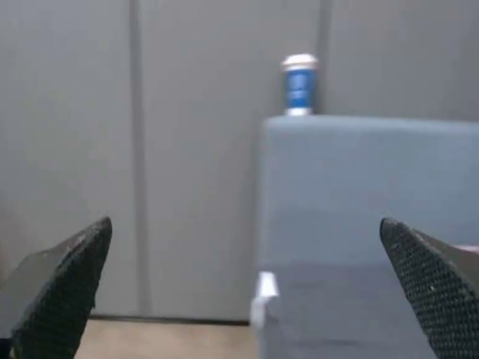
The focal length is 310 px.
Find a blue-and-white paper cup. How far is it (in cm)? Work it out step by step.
Location: (300, 67)
Edges: (285, 84), (315, 84)
Span in pixels = 315 - 285 = 30 px
True span ≈ 8.5 cm
Depth = focal length · true span / span in pixels = 310 · 8.5 / 30 = 87.8 cm
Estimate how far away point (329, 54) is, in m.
0.898
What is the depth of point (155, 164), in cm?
100.2
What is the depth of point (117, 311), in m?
1.160
